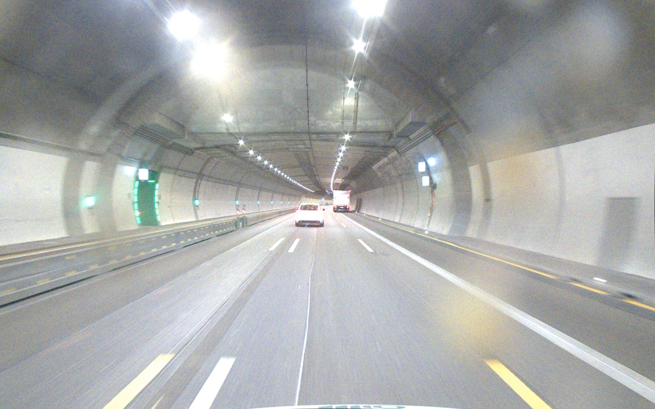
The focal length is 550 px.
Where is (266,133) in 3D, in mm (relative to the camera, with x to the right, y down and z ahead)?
(-3839, -3704, 31798)

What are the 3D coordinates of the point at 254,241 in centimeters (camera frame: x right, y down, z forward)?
(-311, 151, 2184)

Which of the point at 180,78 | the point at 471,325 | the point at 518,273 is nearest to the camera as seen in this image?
the point at 471,325

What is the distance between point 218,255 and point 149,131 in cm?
1285

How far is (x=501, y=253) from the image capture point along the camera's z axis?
1645 centimetres

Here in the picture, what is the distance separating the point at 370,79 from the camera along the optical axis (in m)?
25.6

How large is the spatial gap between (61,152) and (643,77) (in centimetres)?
1898

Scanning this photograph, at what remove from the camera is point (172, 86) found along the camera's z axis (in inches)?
977

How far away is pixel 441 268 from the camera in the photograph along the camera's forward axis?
1323cm

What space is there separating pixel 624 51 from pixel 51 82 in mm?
15936

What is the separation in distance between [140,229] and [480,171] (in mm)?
16740

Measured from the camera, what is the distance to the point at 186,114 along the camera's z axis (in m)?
28.8

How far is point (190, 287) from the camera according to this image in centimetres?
997

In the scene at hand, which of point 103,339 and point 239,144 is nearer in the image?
point 103,339

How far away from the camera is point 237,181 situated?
60.0 metres

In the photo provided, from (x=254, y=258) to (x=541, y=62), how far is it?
29.3 feet

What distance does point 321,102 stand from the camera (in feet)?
95.5

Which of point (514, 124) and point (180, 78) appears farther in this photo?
point (180, 78)

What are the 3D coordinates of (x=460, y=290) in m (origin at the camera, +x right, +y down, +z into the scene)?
(2.28, 1.53, 9.86)

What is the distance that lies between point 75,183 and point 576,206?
1861 cm

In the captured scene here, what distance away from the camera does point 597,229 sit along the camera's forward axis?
1346 cm

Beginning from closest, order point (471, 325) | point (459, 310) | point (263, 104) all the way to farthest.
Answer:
point (471, 325) < point (459, 310) < point (263, 104)
